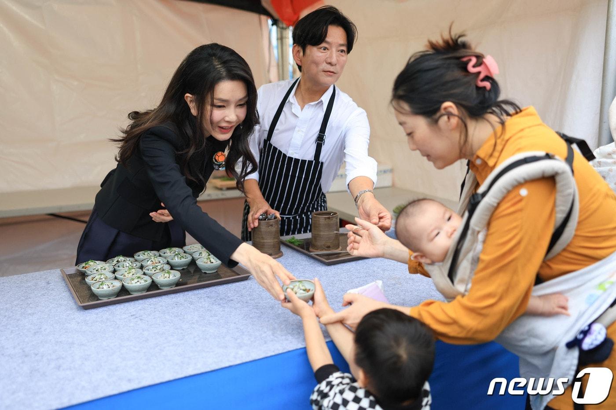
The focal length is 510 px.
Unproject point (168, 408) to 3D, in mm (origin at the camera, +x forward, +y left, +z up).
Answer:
(1136, 309, -452)

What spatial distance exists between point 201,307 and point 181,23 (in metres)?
2.85

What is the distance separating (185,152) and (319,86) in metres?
0.84

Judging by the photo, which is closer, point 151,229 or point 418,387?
point 418,387

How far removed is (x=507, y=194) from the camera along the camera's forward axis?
1035mm

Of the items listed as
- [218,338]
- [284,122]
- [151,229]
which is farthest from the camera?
[284,122]

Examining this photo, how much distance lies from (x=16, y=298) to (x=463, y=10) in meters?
2.74

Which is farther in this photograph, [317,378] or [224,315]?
[224,315]

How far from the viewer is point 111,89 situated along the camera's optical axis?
367 cm

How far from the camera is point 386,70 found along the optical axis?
3695 mm

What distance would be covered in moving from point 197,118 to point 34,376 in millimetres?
940

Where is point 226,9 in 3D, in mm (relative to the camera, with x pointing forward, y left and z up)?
(3930, 623, 1502)

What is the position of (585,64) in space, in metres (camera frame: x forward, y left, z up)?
(2.34, -1.27, 0.64)

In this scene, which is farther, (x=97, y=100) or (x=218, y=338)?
(x=97, y=100)

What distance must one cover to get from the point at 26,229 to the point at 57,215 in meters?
0.30

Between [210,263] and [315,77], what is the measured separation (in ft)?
3.28

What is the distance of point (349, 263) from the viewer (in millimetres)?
1922

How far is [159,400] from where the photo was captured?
1127 mm

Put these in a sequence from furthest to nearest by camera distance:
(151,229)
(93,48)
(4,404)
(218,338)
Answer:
(93,48) > (151,229) > (218,338) > (4,404)

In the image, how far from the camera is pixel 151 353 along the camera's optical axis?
124cm

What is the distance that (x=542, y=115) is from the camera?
105 inches

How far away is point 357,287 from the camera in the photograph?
1.68 m

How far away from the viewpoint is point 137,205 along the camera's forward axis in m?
1.99
